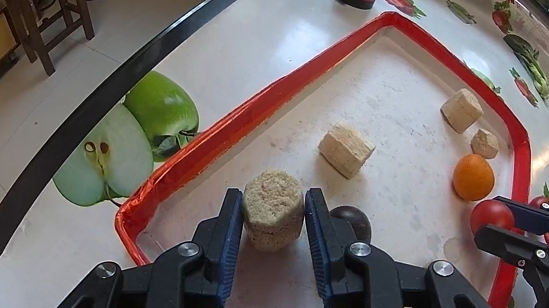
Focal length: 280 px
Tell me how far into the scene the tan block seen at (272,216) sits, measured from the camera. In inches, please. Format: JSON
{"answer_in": 4.1}
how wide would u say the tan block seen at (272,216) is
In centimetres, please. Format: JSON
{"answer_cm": 2.4}
